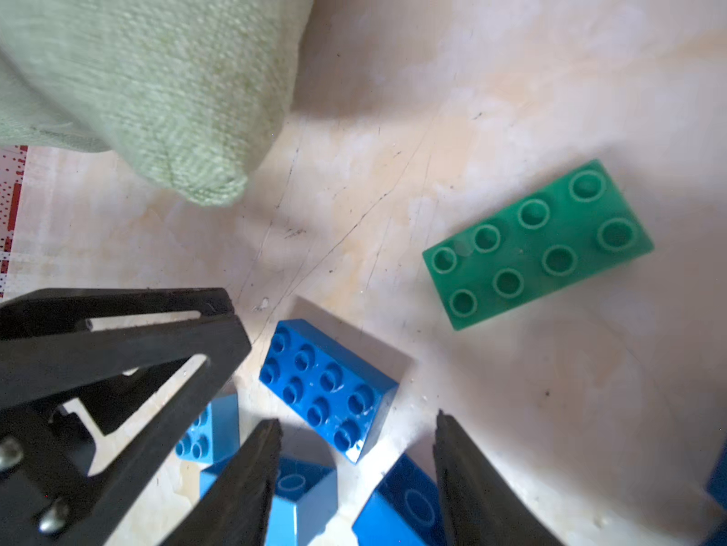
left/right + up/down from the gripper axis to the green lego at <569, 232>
Right 0.071 m, up 0.053 m

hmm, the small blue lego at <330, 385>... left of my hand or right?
Left

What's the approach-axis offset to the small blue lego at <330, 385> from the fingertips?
0.039 m

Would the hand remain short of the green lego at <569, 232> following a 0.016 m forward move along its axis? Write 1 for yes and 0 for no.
1

